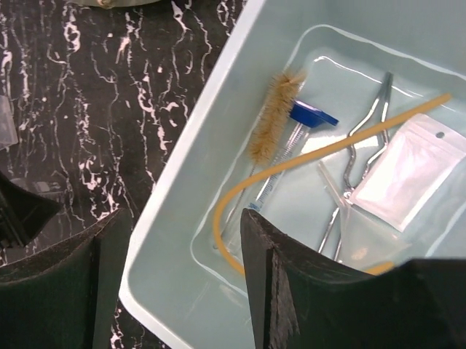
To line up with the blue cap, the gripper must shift right.
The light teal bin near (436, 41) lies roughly 0.223 m from the fingertips.
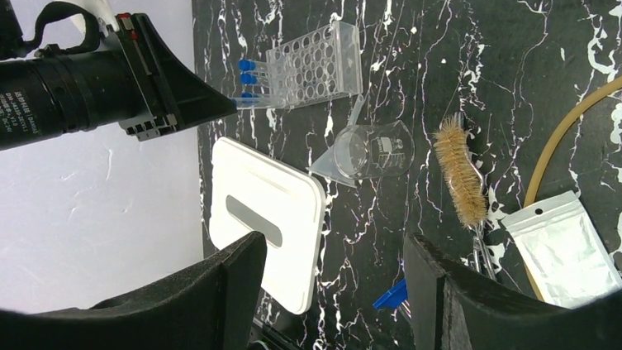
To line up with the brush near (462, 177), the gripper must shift right.
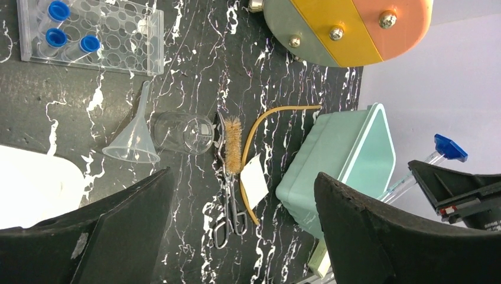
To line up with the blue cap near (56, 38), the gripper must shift left.
